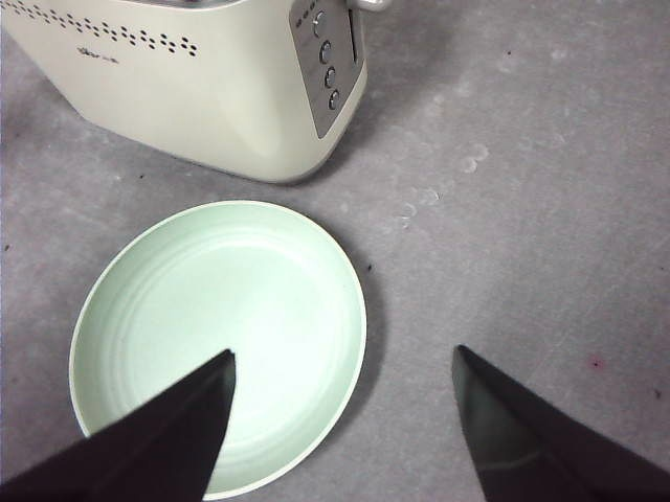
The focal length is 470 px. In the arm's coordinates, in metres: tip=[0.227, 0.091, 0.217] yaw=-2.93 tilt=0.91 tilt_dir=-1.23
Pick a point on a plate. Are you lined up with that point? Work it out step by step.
Plate: pixel (247, 277)
Where the gripper would land if lowered vertically: (394, 458)
Error right in the picture ≈ -0.103 m
Error up in the picture ≈ 0.124 m
Picture right, in the arm's axes = (cos(yaw), sin(yaw)) = (cos(-2.93), sin(-2.93)) = (-0.978, -0.210)
Picture up, in the arm's axes = (-sin(yaw), cos(yaw)) = (0.210, -0.978)
Move = error right × picture right + error up × picture up = -0.103 × (-0.978, -0.210) + 0.124 × (0.210, -0.978) = (0.127, -0.100) m
Goal = tip + move = (0.227, 0.091) + (0.127, -0.100) = (0.354, -0.009) m
Distance to move = √(0.127² + (-0.100)²) = 0.162 m
Lined up (within 0.02 m)? 0.162 ≥ 0.02, so no
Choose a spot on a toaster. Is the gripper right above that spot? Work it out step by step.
Toaster: pixel (245, 88)
Where the gripper would land if lowered vertically: (394, 458)
Error right in the picture ≈ -0.070 m
Error up in the picture ≈ 0.187 m
Picture right, in the arm's axes = (cos(yaw), sin(yaw)) = (cos(-2.93), sin(-2.93)) = (-0.978, -0.210)
Picture up, in the arm's axes = (-sin(yaw), cos(yaw)) = (0.210, -0.978)
Move = error right × picture right + error up × picture up = -0.070 × (-0.978, -0.210) + 0.187 × (0.210, -0.978) = (0.108, -0.168) m
Goal = tip + move = (0.227, 0.091) + (0.108, -0.168) = (0.335, -0.077) m
Distance to move = √(0.108² + (-0.168)²) = 0.200 m
Lined up (within 0.02 m)? 0.200 ≥ 0.02, so no
